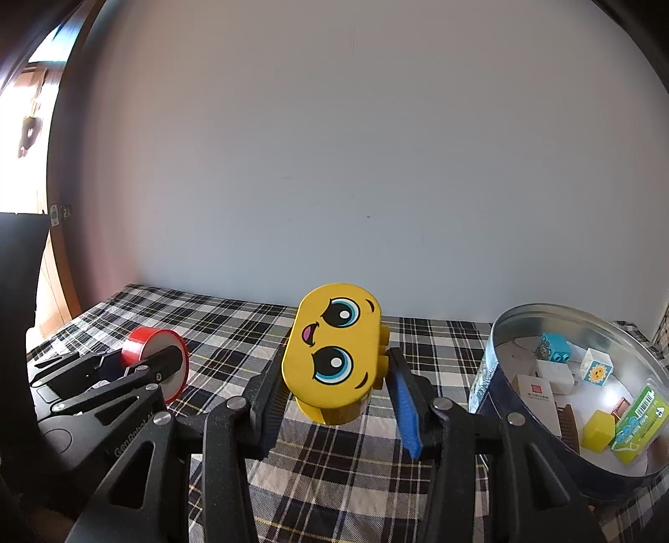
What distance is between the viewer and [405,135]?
9.67 inches

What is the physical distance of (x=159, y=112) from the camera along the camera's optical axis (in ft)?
0.907

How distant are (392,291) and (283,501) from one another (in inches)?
10.68

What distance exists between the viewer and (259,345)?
0.926 feet

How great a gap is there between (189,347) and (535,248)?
0.473 m

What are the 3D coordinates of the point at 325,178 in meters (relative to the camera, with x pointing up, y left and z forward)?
(0.130, 0.015, 0.286)

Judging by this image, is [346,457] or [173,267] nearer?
[346,457]

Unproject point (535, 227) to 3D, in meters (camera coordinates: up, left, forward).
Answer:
(0.082, -0.267, 0.265)

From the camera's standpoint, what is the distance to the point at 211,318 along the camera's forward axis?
13.09 inches

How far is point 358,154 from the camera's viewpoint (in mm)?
265

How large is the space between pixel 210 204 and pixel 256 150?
0.352 feet

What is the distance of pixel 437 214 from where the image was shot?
11.04 inches

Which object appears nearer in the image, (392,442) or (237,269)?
(392,442)

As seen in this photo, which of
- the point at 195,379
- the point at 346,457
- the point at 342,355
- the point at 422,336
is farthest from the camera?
the point at 422,336

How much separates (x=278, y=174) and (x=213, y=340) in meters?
0.222

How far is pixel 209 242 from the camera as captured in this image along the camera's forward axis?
35.7 centimetres

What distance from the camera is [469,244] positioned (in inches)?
11.55
